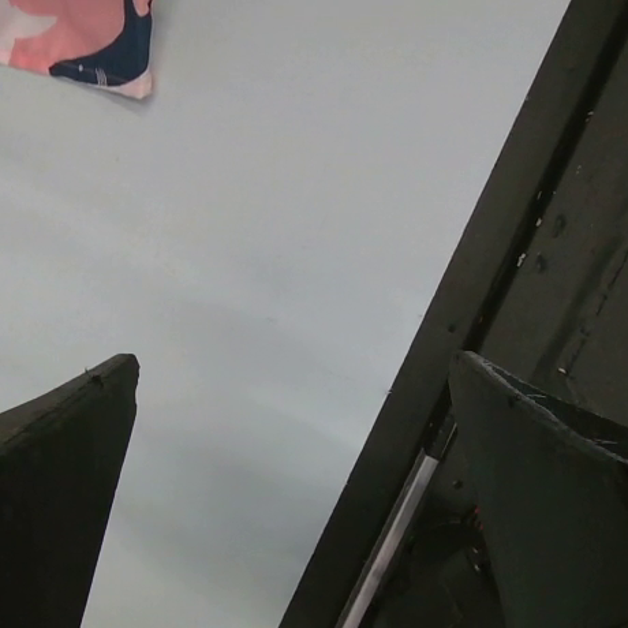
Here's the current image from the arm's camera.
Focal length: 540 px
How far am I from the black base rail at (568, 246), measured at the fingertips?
About 27.7cm
